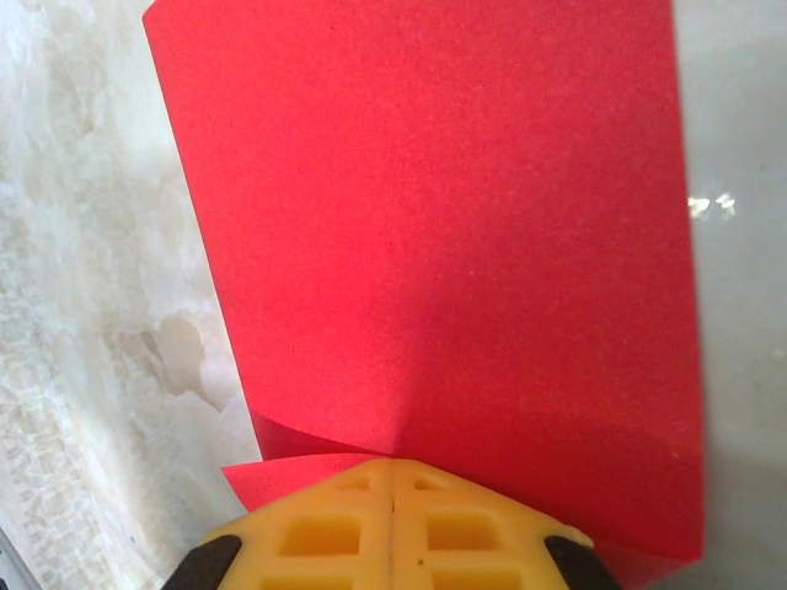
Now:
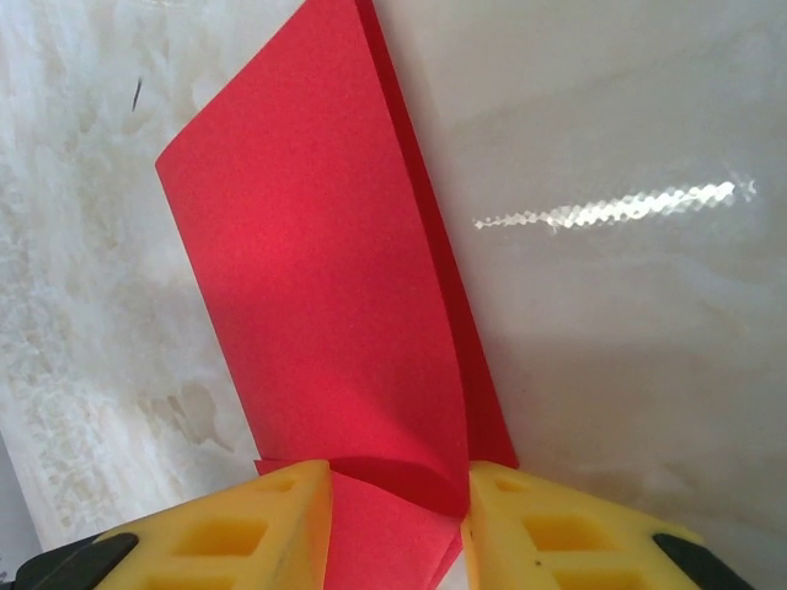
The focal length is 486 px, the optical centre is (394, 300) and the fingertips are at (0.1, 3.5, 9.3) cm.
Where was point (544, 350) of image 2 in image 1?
out of view
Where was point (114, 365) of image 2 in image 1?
[78, 287]
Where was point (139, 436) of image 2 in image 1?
[100, 376]
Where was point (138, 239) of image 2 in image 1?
[123, 123]
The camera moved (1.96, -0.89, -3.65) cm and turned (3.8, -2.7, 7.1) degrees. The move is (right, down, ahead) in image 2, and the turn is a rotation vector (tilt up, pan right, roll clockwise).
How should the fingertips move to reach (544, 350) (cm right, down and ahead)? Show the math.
In image 1: out of view, so can't triangulate
Depth ~ 8.4 cm
Right of the camera = (x - centre x) * depth / focal length = (544 - 394) * 8.4 / 486 = 2.6 cm
Down from the camera = (y - centre y) * depth / focal length = (350 - 300) * 8.4 / 486 = 0.9 cm
From the fingertips = (right, down, depth) - fingertips = (2.6, 0.9, 8.4) - (0.1, 3.5, 9.3) = (2.5, -2.6, -0.9) cm
Would the fingertips close on that exact spot? no
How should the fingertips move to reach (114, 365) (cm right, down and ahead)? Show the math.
In image 1: (78, 287)
Lens distortion: small
Corrected for the turn = (78, 287) rotated by (-3.8, 2.7, -7.1) degrees = (111, 356)
Parallax in y = 356 - 365 = -9 px, too small to triangulate
Depth ~ 22.7 cm
Right of the camera = (x - centre x) * depth / focal length = (114 - 394) * 22.7 / 486 = -13.1 cm
Down from the camera = (y - centre y) * depth / focal length = (365 - 300) * 22.7 / 486 = 3.0 cm
From the fingertips = (right, down, depth) - fingertips = (-13.1, 3.0, 22.7) - (0.1, 3.5, 9.3) = (-13.2, -0.5, 13.4) cm
Would the fingertips close on that exact spot? no
